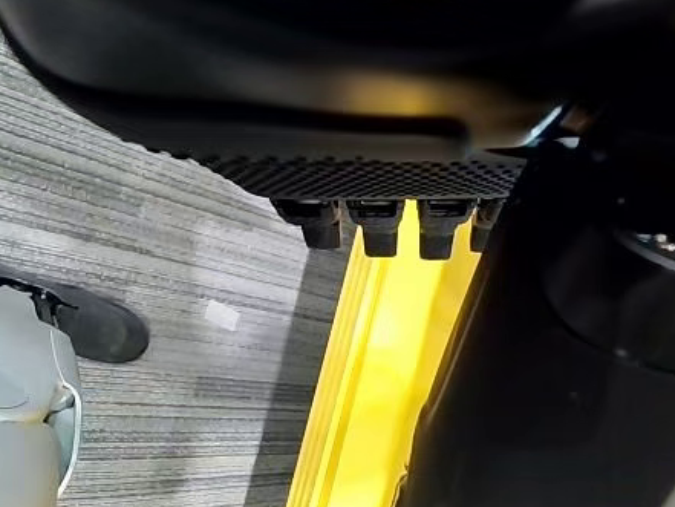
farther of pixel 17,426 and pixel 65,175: pixel 65,175
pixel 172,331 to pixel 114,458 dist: 0.156 metres
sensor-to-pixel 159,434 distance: 0.581 metres
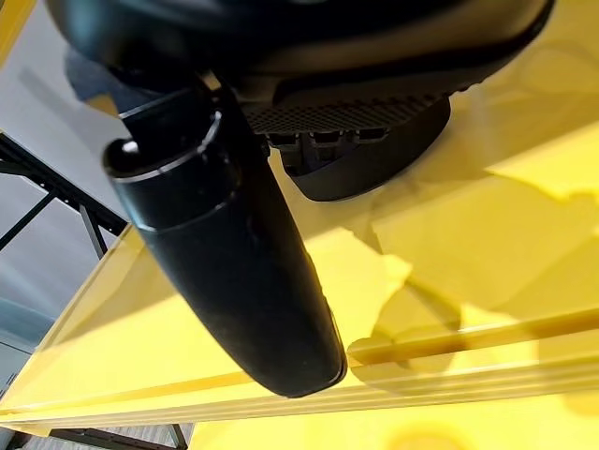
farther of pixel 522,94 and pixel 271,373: pixel 522,94
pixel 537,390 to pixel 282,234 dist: 0.156 metres
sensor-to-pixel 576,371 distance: 0.124 metres
